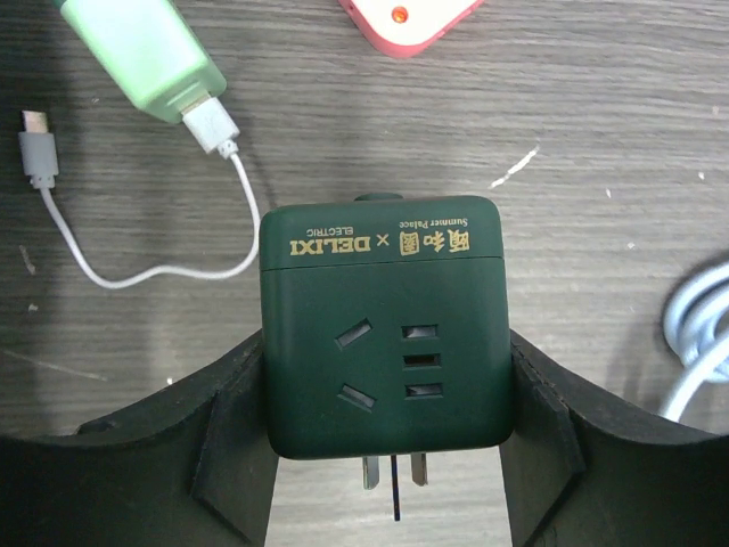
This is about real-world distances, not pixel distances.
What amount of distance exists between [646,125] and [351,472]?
189 millimetres

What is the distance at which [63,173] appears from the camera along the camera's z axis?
0.184 meters

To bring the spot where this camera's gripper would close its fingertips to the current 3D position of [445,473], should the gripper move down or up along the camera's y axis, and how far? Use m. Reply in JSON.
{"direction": "down", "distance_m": 0.068}

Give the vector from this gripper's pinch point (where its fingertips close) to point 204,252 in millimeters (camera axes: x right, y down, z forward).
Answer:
(-68, -27, 42)

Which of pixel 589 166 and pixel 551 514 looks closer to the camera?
pixel 551 514

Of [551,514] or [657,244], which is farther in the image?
[657,244]

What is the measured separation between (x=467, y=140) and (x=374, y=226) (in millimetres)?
101

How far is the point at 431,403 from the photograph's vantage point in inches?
4.15

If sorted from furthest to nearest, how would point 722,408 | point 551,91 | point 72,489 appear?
point 722,408, point 551,91, point 72,489

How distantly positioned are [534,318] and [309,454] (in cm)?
12.8

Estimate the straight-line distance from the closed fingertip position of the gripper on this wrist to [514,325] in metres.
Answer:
0.077

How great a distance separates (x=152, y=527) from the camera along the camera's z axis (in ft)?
0.219

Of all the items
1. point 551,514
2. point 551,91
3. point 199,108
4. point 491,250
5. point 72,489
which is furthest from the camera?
point 551,91

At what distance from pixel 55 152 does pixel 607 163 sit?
0.210 metres

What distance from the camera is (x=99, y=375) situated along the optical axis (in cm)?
19.5

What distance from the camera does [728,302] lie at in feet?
0.640

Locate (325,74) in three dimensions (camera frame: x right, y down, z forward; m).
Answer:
(-0.014, -0.074, 0.185)

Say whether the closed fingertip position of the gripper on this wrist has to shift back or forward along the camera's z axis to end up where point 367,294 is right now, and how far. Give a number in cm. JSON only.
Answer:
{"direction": "back", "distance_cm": 4.1}

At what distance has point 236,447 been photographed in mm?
99

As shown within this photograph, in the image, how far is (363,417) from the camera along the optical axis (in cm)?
10.6

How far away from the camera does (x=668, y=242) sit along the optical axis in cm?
20.2

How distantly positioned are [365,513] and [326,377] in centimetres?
13.0

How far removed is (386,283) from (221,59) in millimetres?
123

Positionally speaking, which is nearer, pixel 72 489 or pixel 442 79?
pixel 72 489

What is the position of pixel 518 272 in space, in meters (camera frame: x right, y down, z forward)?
(0.064, 0.000, 0.200)

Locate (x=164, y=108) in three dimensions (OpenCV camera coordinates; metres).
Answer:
(-0.063, -0.052, 0.161)

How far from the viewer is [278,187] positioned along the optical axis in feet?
0.621
